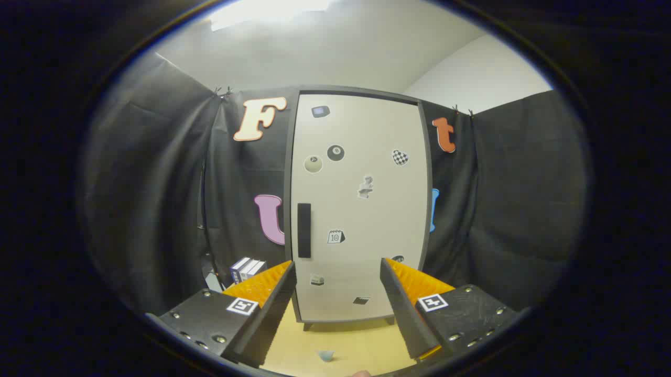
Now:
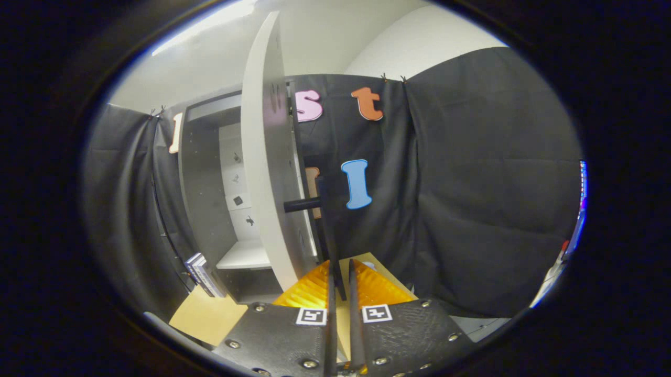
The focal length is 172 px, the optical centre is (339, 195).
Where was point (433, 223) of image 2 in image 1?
[478, 253]
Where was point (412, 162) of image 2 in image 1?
[472, 195]
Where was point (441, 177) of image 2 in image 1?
[494, 212]
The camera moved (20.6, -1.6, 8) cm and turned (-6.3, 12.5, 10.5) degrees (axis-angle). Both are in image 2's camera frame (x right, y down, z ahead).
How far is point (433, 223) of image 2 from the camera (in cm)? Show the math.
In image 1: (478, 253)
Lens distortion: too large to triangulate
Estimated depth ~ 94.4 cm
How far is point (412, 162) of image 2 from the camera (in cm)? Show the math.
In image 1: (472, 195)
Lens distortion: too large to triangulate
Estimated depth ~ 100.5 cm
